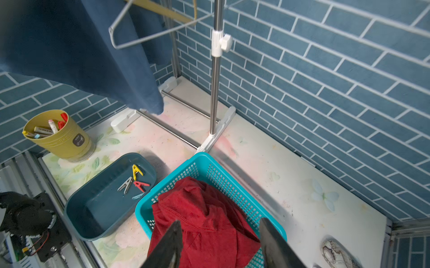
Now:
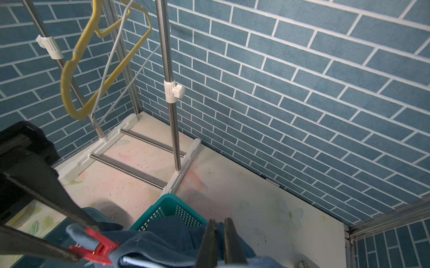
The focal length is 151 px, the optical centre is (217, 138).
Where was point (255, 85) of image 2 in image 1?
[310, 44]
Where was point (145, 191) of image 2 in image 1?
[181, 149]
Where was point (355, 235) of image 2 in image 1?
[398, 232]
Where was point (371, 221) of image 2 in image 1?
[426, 221]
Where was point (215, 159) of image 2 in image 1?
[248, 129]
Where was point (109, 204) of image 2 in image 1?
[151, 154]
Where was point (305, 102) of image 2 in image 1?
[373, 67]
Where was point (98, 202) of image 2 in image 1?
[142, 151]
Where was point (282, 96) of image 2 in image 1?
[343, 58]
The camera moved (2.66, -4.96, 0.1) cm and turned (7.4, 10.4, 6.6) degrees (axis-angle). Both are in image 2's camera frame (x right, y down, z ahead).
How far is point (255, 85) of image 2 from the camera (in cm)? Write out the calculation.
Match in image 1: (310, 44)
Lens distortion: small, but non-square pixels can throw off triangulation
Depth by eye: about 49.3 cm
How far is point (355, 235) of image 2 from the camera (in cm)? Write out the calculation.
Match in image 1: (398, 232)
Lens distortion: small, but non-square pixels can throw off triangulation
Depth by eye: about 59.0 cm
